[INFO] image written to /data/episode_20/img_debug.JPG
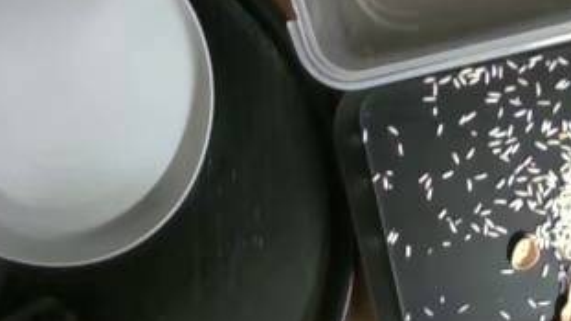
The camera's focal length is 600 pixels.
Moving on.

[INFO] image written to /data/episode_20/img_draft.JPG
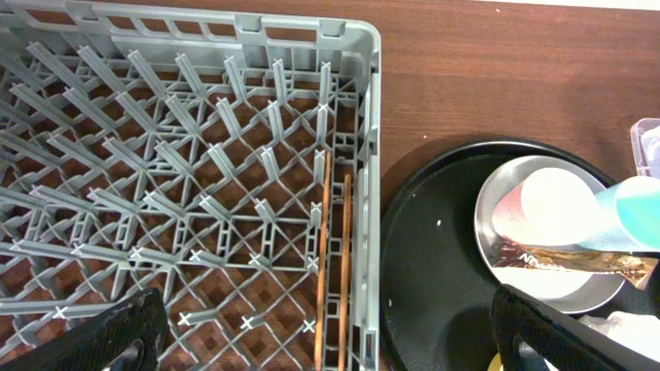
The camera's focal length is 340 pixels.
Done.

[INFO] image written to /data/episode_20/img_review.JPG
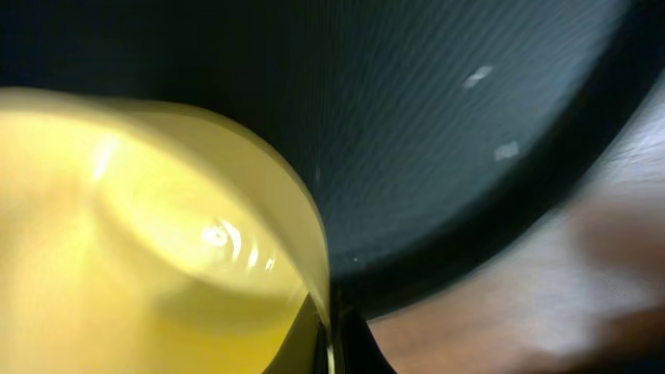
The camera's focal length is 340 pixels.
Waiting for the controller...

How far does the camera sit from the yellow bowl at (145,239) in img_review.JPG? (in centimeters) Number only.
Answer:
14.8
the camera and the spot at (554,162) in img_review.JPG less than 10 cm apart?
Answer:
no
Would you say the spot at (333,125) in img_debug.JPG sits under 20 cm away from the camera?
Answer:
no
